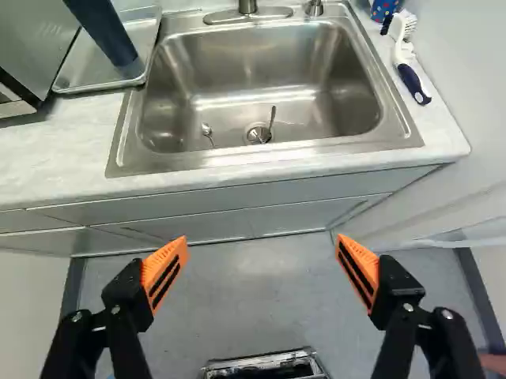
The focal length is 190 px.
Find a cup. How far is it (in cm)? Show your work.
Pixel: (102, 34)
Edge pixels: (95, 42), (121, 22)
Size in the image = √((121 - 95)² + (42 - 22)²) = 33 px
True size ≈ 6.7 cm
Distance from the camera = focal length · true size / size in the image = 190 · 6.7 / 33 = 38.6 cm
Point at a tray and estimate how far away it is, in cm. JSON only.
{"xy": [87, 65], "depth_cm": 46.1}
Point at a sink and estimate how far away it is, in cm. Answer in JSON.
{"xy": [269, 59], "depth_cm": 56.3}
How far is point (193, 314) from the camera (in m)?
0.93
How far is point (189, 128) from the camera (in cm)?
62.5
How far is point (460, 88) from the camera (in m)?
0.33
